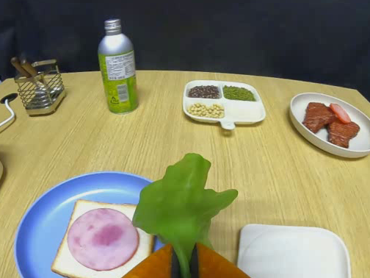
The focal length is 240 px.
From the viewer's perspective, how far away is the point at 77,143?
38.1cm

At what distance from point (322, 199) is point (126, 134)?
33.1 cm

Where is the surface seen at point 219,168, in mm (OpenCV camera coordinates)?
(50, 48, 342)

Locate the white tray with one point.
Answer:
(294, 263)

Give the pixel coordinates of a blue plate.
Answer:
[41, 227]

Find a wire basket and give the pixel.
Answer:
(41, 87)

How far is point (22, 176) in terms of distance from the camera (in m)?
0.307

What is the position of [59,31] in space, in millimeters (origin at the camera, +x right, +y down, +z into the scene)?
(-416, -416, 649)

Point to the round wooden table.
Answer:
[298, 189]

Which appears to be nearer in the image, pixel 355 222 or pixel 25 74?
pixel 355 222

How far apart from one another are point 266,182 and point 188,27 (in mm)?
527

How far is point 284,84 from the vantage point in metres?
0.606

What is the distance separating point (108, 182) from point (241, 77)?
0.492m

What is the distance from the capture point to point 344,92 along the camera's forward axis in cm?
60.0

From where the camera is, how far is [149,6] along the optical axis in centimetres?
57.5

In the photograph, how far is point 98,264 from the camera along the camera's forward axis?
0.612ft

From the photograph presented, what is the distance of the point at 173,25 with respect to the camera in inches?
24.00

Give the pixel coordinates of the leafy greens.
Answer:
(181, 204)

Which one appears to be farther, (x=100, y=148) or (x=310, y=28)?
(x=310, y=28)

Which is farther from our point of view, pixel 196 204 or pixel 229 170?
pixel 229 170

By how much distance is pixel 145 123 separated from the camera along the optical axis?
432mm

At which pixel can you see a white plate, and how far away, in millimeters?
(334, 126), 409 millimeters

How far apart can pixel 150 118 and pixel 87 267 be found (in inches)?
12.66
